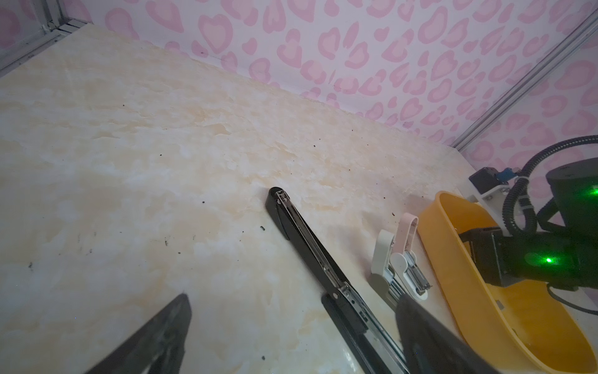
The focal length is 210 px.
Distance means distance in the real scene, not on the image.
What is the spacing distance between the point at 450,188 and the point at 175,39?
76.2cm

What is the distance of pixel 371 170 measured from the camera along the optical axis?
46.2 cm

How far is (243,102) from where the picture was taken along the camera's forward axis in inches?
17.29

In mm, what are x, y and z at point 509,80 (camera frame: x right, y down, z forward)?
(690, -312, 661)

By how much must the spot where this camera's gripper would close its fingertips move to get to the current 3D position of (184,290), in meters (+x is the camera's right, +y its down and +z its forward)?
(-0.100, 0.041, 0.105)

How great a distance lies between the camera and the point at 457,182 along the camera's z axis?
598 millimetres

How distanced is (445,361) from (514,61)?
0.915 m

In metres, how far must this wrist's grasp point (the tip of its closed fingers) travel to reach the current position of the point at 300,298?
0.156

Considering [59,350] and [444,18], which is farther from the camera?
[444,18]

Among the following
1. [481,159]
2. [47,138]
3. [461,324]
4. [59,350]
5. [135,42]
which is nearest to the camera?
[59,350]

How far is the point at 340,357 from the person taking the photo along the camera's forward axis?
21.3 cm

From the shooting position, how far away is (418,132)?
765 millimetres

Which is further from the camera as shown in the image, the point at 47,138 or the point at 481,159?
the point at 481,159

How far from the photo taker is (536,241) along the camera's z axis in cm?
25.0

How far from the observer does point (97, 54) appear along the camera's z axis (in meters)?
0.360

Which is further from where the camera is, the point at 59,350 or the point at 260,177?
the point at 260,177

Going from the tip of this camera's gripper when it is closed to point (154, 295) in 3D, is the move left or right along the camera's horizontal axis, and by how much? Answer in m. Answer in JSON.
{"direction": "left", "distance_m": 0.122}

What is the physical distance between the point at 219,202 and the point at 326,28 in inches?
18.48

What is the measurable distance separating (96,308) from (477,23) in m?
0.876

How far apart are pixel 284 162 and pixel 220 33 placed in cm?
33.9

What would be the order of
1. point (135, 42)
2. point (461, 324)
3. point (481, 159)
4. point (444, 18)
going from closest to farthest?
point (461, 324)
point (135, 42)
point (444, 18)
point (481, 159)

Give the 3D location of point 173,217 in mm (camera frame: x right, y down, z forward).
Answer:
(-134, 32, 238)

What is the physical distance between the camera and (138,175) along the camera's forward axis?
0.832 feet

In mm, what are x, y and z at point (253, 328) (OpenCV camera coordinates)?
(-36, 127, 201)

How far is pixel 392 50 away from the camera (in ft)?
1.816

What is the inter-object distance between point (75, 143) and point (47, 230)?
4.34 inches

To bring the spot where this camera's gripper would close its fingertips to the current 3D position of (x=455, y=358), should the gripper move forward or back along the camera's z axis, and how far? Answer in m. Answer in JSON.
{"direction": "back", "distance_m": 0.034}
